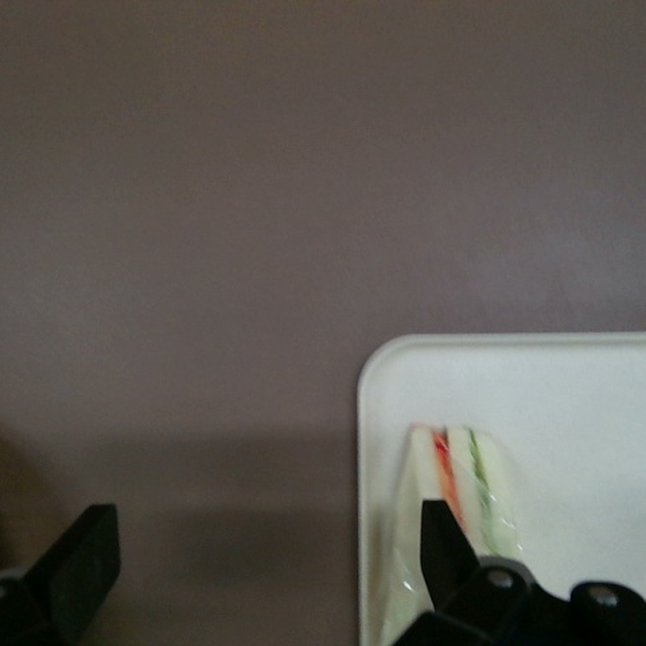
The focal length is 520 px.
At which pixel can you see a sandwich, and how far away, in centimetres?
<456, 471>, 30 centimetres
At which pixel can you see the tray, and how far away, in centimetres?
<611, 390>, 30 centimetres
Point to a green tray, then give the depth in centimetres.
I'd need a view that shows the green tray, and this one doesn't.
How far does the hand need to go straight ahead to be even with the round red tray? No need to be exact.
I can't tell, because I don't see any round red tray.
